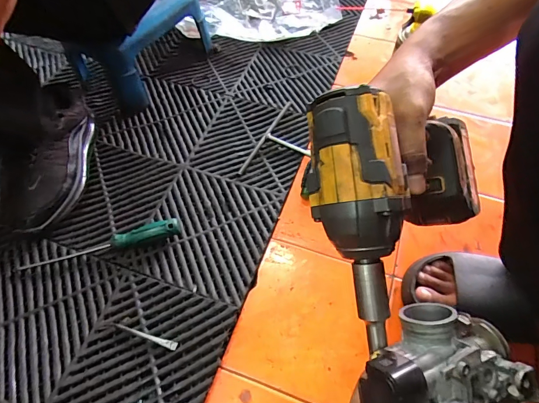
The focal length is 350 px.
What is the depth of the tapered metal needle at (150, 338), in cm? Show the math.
Edge pixels: (114, 325), (178, 345)
Physical span ≈ 9.3 cm
Apparent span = √((178 - 114)² + (345 - 325)²) = 67 px
Distance = focal length · physical span / apparent span = 350 · 9.3 / 67 = 48.6 cm
